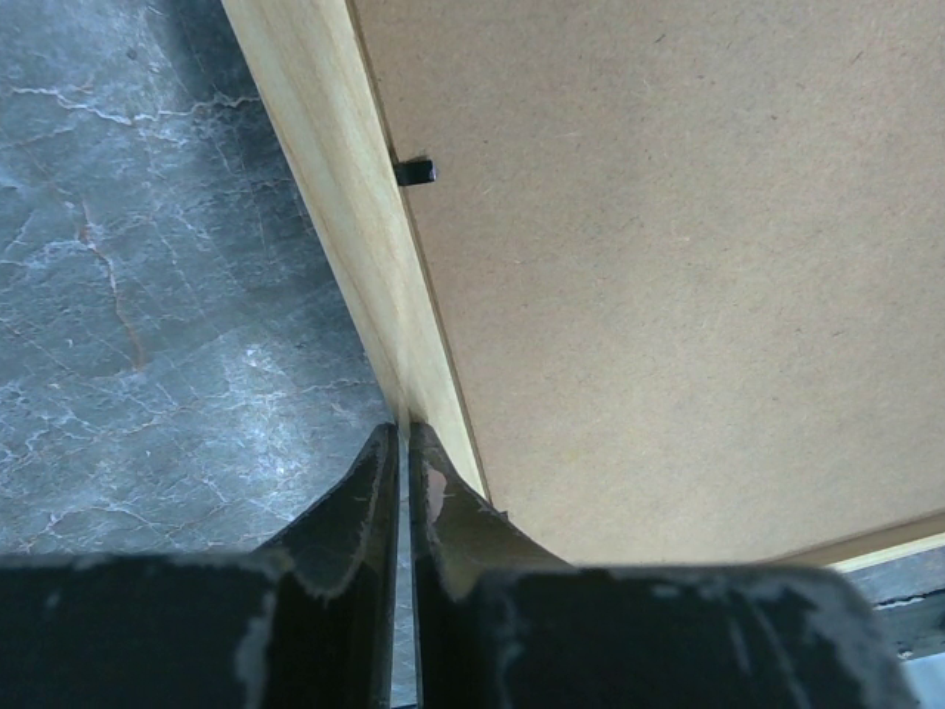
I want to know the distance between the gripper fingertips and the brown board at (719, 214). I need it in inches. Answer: 3.3 inches
